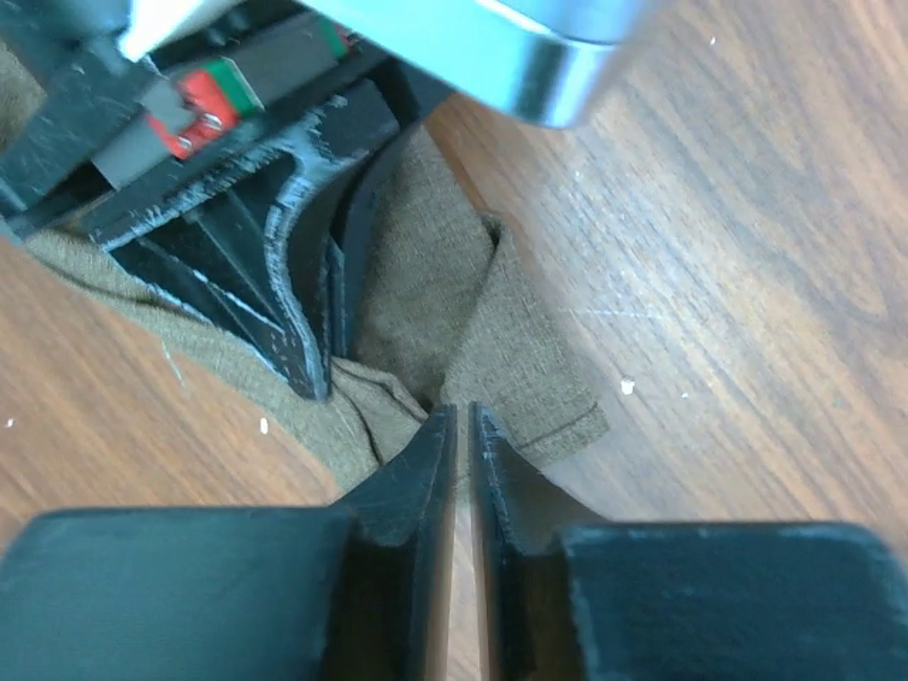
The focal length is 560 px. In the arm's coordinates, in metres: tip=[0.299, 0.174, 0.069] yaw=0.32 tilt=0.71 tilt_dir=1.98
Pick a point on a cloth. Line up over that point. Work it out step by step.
Cloth: pixel (456, 327)
Where the gripper would land: (471, 380)
Error right in the picture ≈ -0.006 m
Error up in the picture ≈ 0.017 m
Picture right, in the arm's axes = (cos(yaw), sin(yaw)) = (cos(0.32), sin(0.32)) = (0.949, 0.315)
Picture up, in the arm's axes = (-sin(yaw), cos(yaw)) = (-0.315, 0.949)
Move = error right × picture right + error up × picture up = -0.006 × (0.949, 0.315) + 0.017 × (-0.315, 0.949) = (-0.011, 0.014) m
Target = tip + move = (0.299, 0.174) + (-0.011, 0.014) = (0.288, 0.188) m
Distance to move = √((-0.011)² + 0.014²) = 0.018 m
Already lined up (within 0.02 m)? 0.018 < 0.02, so yes
